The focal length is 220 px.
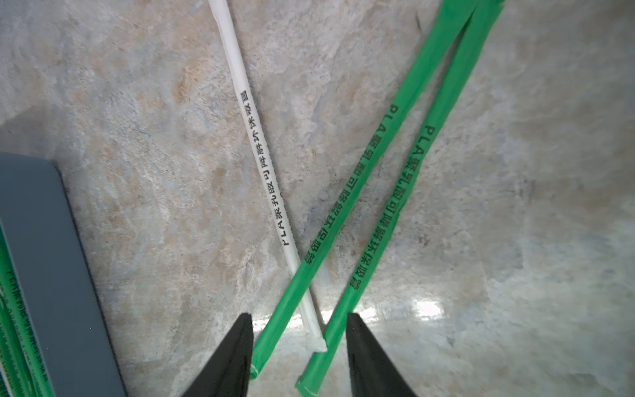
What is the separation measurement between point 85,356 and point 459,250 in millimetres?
268

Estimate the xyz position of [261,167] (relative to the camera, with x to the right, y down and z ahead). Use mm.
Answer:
(-26, -18, 136)

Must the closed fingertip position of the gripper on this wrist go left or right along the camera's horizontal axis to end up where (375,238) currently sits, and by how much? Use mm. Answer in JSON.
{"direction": "right", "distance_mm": 39}

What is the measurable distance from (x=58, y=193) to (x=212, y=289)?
0.488ft

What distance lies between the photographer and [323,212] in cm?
13.4

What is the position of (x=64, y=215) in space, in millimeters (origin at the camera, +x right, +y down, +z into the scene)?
(-193, 13, 179)

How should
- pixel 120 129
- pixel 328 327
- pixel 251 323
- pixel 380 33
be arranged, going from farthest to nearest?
1. pixel 120 129
2. pixel 328 327
3. pixel 380 33
4. pixel 251 323

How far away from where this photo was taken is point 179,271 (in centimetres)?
16.5

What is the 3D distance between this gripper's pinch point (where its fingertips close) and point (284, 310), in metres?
0.04

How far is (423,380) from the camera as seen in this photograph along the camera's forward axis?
6.1cm

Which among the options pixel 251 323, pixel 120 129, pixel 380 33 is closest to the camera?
pixel 251 323

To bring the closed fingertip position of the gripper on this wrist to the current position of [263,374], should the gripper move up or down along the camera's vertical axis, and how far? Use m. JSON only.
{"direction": "down", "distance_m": 0.064}

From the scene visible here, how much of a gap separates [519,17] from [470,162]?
0.06 meters

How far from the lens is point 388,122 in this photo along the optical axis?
114 millimetres

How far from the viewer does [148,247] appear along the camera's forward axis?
170 mm

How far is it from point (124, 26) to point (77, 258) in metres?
0.17

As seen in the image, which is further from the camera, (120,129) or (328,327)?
(120,129)

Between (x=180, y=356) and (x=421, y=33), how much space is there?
254 mm

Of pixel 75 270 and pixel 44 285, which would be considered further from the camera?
pixel 75 270

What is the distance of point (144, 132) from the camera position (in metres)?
0.16

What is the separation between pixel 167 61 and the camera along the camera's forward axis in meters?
0.15

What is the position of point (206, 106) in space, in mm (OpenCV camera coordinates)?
(-64, -57, 147)

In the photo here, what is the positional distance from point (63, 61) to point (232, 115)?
0.15 m

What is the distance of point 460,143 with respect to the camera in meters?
0.11

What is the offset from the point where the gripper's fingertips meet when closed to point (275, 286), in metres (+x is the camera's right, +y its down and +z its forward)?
(-0.019, 0.003, 0.052)

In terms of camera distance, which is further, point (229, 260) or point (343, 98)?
point (229, 260)

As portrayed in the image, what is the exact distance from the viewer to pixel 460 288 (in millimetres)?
120
